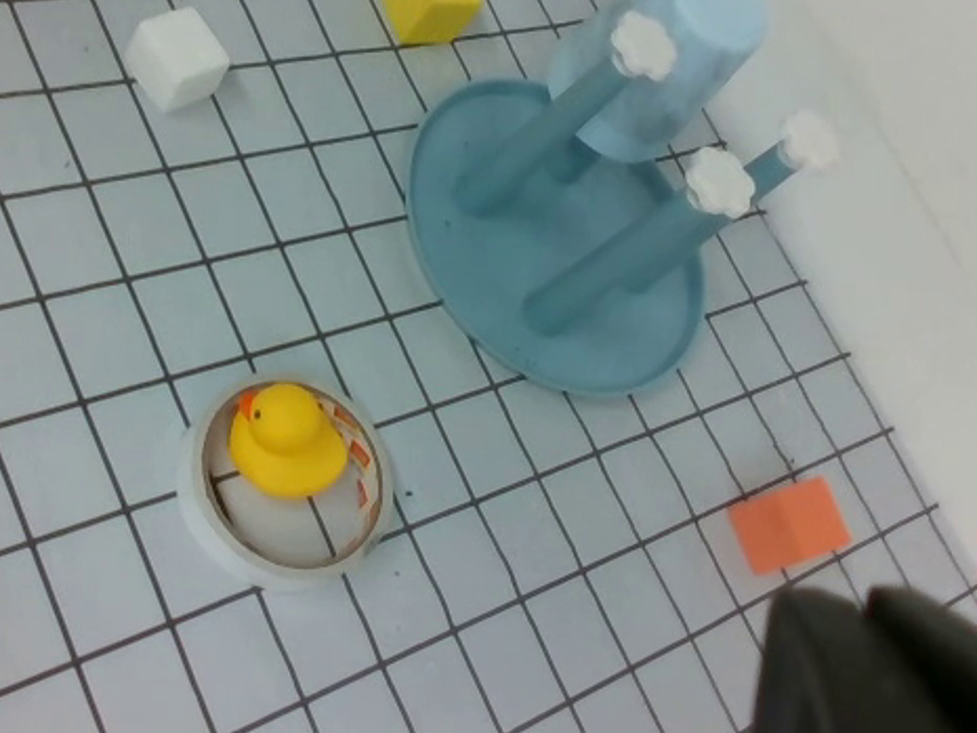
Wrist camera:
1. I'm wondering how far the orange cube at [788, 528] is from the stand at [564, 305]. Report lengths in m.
0.158 m
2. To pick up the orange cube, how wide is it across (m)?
0.052 m
